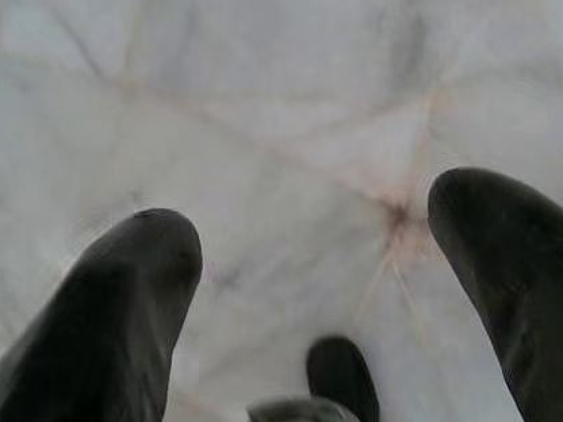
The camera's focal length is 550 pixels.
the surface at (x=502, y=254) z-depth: 7.8 centimetres.
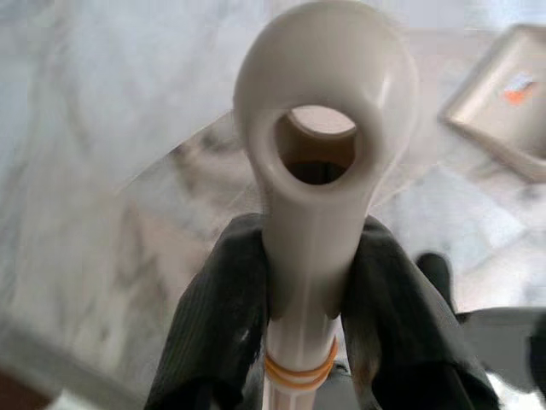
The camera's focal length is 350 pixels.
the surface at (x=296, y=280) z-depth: 7.4 centimetres.
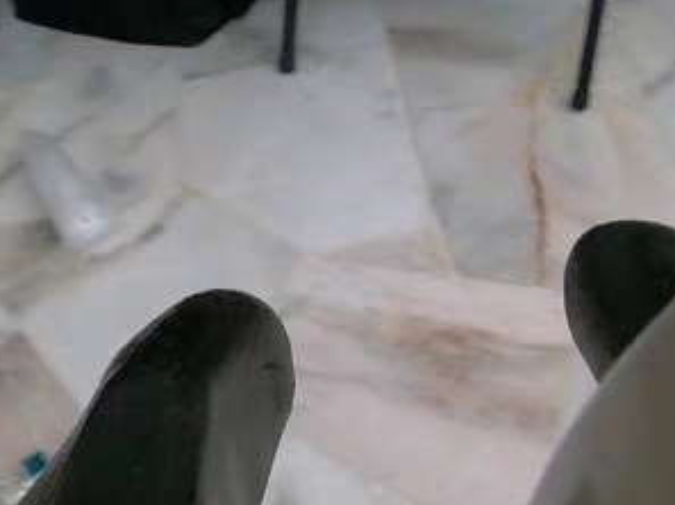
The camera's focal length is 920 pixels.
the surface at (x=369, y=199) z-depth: 111.1 centimetres.
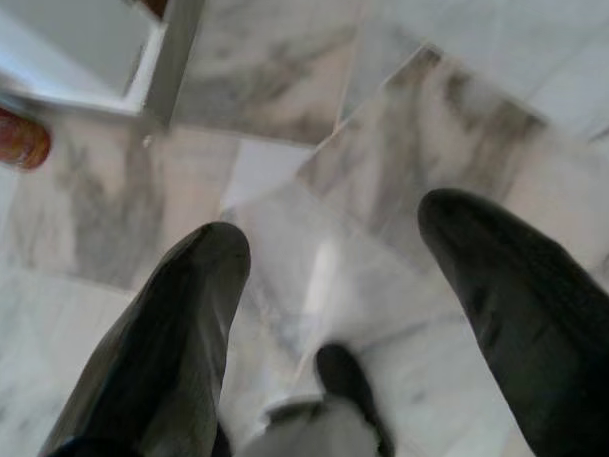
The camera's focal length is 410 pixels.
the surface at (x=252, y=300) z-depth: 66.2 centimetres.
